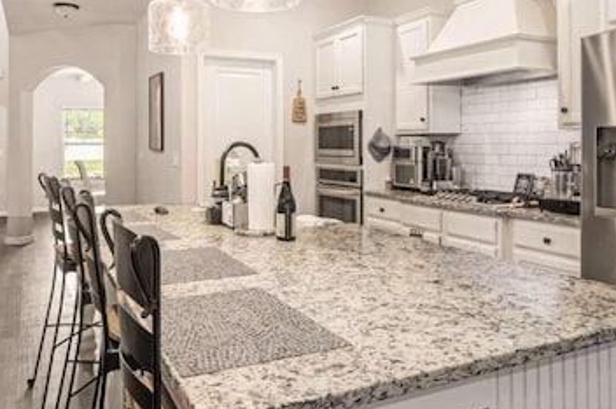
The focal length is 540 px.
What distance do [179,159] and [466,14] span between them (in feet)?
8.38

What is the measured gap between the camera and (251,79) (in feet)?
15.5

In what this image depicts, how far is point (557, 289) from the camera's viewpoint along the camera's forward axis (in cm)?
154

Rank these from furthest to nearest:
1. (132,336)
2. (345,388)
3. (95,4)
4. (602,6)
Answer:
(95,4)
(602,6)
(132,336)
(345,388)

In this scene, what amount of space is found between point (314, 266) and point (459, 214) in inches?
77.5

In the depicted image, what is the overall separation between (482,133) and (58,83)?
30.9 feet

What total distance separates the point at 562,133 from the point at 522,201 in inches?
21.1

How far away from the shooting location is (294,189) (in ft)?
16.3

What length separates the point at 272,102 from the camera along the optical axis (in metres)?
4.81

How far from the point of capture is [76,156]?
36.7 ft

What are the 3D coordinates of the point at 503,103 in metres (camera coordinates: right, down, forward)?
(1.39, -0.73, 3.93)

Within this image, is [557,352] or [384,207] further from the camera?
[384,207]

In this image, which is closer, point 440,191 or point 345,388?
point 345,388

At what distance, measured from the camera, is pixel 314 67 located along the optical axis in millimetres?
4968

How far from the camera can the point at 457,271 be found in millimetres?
1746

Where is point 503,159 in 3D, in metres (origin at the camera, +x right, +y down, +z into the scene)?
(1.40, -0.33, 3.96)

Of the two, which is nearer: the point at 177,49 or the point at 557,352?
the point at 557,352

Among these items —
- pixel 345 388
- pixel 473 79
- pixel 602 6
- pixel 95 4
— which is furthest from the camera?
pixel 95 4

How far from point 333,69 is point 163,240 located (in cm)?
288

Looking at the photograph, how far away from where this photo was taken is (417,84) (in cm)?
418

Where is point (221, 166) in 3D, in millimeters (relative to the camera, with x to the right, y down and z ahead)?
(-580, -254, 3526)

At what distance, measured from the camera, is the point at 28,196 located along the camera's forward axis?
7.12 meters

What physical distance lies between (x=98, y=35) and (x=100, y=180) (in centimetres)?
579
